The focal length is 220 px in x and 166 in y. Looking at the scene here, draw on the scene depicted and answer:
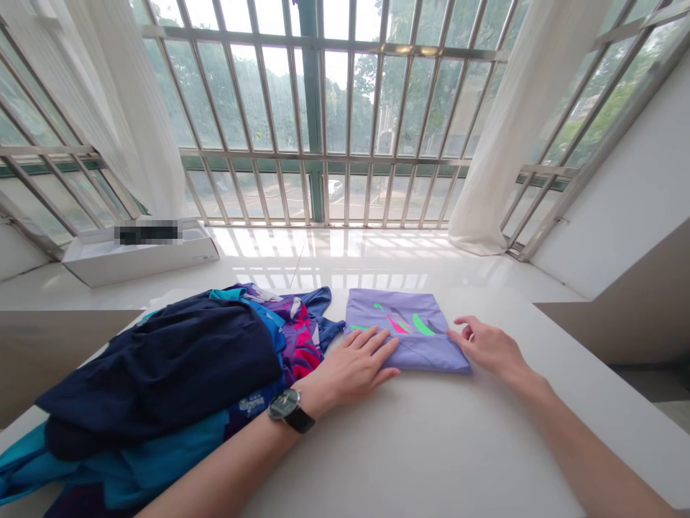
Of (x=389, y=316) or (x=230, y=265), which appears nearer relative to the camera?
(x=389, y=316)

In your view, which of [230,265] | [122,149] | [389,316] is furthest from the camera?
[230,265]

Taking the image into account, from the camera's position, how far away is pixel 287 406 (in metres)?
0.27

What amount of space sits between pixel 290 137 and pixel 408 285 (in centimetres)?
126.3

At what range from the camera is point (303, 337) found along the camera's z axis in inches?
15.48

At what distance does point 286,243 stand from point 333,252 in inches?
10.93

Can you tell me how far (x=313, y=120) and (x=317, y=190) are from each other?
0.35 m

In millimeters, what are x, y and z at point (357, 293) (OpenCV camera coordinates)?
(31, 109, 541)

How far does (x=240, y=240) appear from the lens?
1.27 meters

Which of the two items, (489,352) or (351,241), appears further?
(351,241)

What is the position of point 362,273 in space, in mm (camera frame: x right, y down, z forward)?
(116, 119, 1431)

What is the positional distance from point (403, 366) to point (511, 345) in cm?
17.6

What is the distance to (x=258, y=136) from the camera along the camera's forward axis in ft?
3.02

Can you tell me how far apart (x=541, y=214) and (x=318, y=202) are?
0.96 meters

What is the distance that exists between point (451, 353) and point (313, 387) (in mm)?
245

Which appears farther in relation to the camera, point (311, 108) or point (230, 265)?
point (230, 265)

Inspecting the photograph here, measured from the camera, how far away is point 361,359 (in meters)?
0.34

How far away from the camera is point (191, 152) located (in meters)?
0.95

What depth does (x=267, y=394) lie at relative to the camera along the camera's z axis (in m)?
0.31

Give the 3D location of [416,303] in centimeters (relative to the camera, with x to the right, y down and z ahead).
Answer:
(16.7, 13.7, 51.0)

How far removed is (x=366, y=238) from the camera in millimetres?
1200

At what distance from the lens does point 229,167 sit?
3.214 ft

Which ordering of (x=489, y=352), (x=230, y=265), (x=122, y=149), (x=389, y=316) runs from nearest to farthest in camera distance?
(x=489, y=352), (x=389, y=316), (x=122, y=149), (x=230, y=265)
